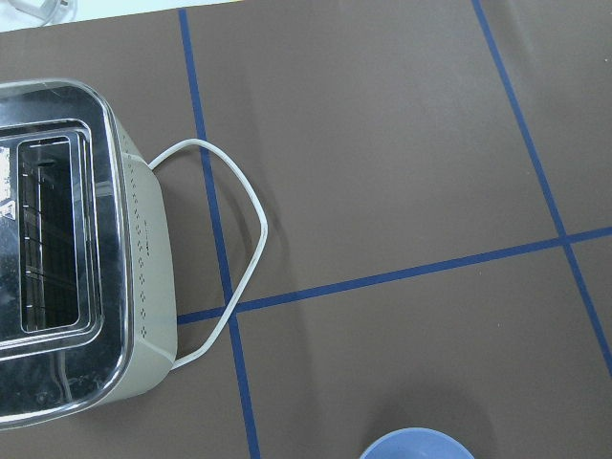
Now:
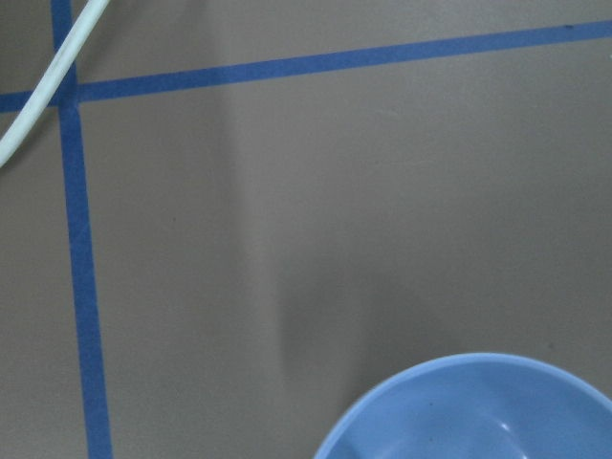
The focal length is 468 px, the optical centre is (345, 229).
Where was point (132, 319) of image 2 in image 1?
[267, 415]
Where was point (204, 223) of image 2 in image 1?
[295, 368]
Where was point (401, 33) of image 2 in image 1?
[379, 268]
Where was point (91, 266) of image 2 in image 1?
[246, 391]
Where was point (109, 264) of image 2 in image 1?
[255, 390]
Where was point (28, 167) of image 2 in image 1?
[214, 346]
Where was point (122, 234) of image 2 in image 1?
[259, 376]
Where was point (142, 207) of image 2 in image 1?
[267, 362]
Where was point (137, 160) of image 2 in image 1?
[263, 340]
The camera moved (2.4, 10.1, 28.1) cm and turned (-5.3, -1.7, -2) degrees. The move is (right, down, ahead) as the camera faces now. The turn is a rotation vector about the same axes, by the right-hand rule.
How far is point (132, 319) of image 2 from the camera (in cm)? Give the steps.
Match in image 1: (267, 415)
Lens distortion: small
Without the rotation = (267, 415) rotated by (5.3, 1.7, 2) degrees = (278, 363)
Shift in x = 278 - 132 = 146 px
Pixels from centre = 278 - 345 = -67 px
Depth = (focal length × move right - pixels from centre × move ahead) / shift = (468 × 2.4 - (-67) × 28.1) / 146 = (1123.2 - (-1882.7)) / 146 = 3005.9 / 146 = 20.6 cm
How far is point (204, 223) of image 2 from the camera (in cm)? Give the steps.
Match in image 1: (295, 368)
Lens distortion: small
Without the rotation = (295, 368) rotated by (5.3, 1.7, 2) degrees = (306, 320)
Shift in x = 306 - 204 = 102 px
Pixels from centre = 306 - 345 = -39 px
Depth = (focal length × move right - pixels from centre × move ahead) / shift = (468 × 2.4 - (-39) × 28.1) / 102 = (1123.2 - (-1095.9)) / 102 = 2219.1 / 102 = 21.8 cm
